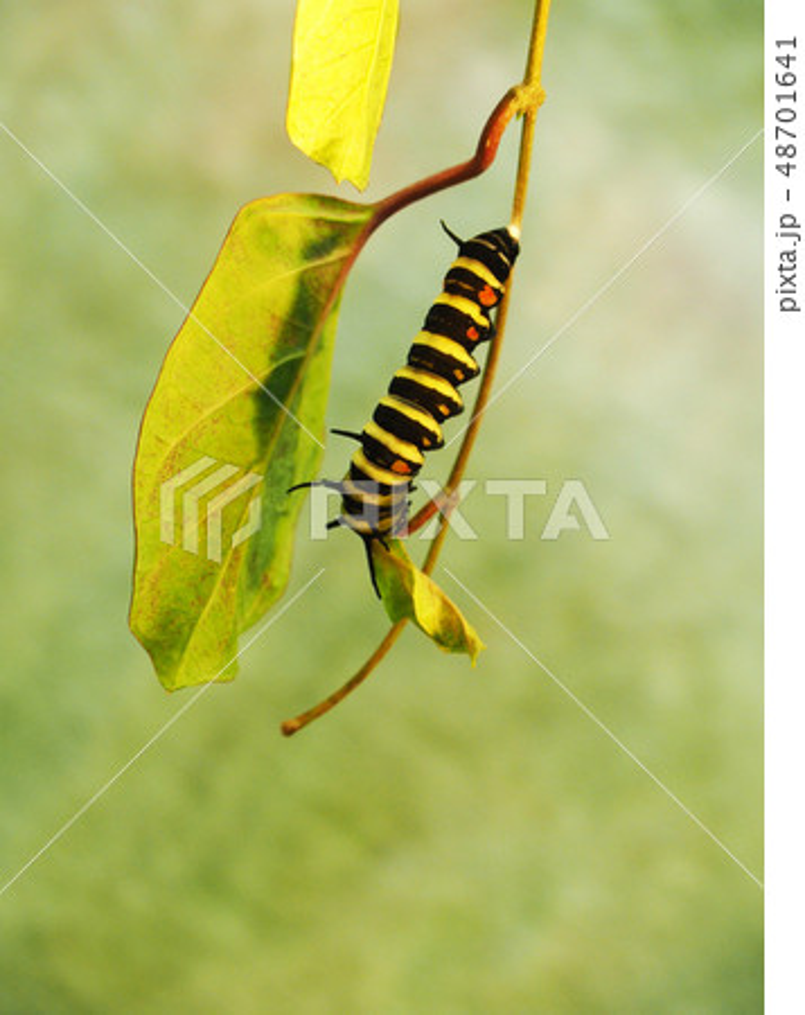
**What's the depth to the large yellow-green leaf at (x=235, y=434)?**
19.2 cm

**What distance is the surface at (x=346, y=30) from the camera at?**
17.7 cm

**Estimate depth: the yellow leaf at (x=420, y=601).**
18.1 cm

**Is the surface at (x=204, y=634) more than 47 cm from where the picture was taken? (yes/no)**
no

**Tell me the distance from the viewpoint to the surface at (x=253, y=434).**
19.4 cm

